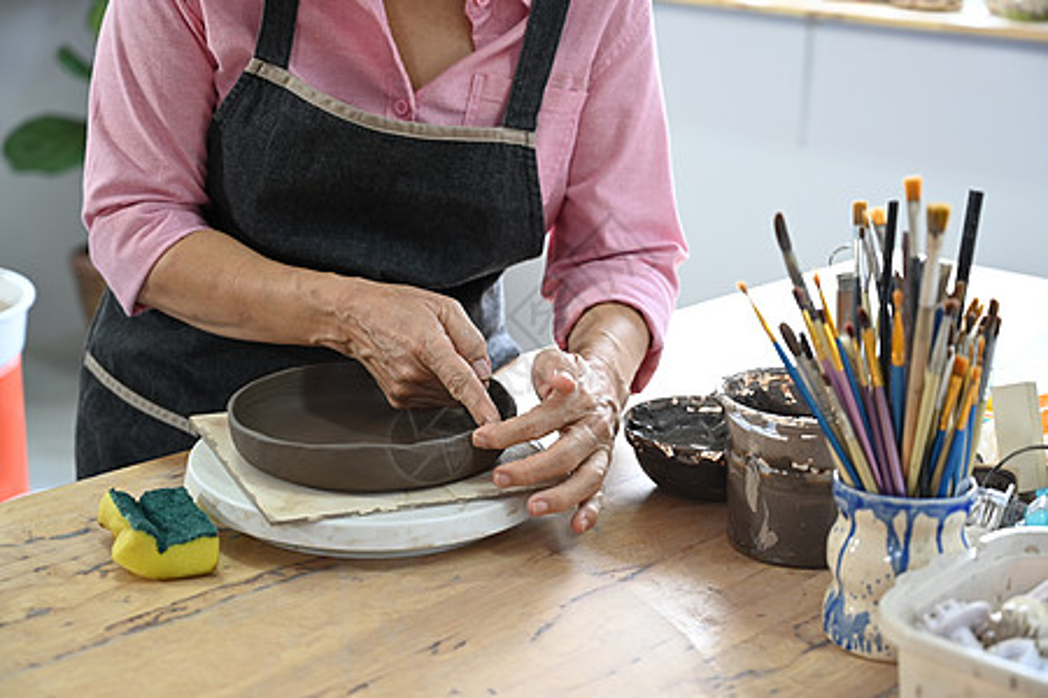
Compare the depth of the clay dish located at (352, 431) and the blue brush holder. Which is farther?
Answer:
the clay dish
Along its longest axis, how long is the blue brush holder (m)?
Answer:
0.13 m
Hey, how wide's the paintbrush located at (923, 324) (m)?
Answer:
0.01 m
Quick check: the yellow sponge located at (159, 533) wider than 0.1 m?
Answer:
no
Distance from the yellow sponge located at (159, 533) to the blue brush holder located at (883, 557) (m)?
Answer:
0.47 m
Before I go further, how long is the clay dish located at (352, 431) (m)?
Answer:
0.20 m
